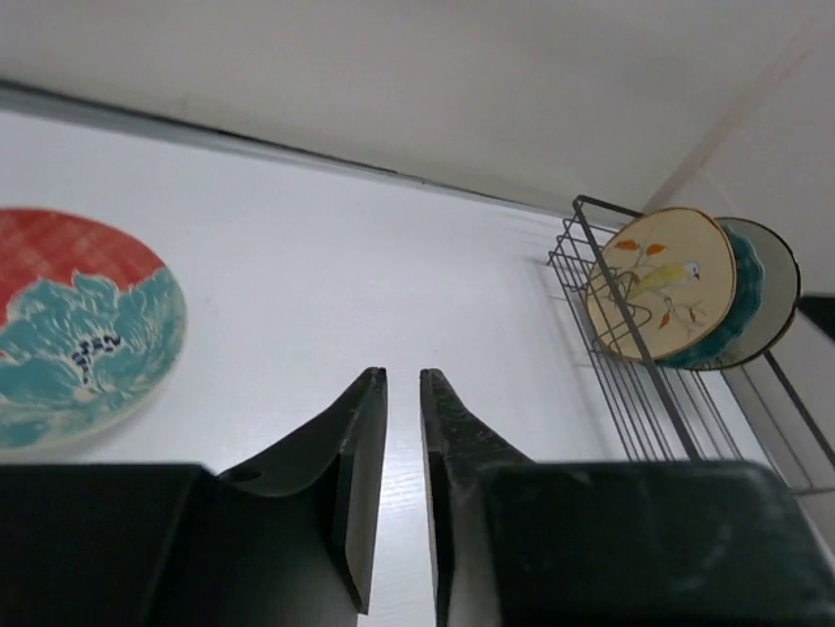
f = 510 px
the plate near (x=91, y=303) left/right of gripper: left
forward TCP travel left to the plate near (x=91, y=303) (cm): 19.0
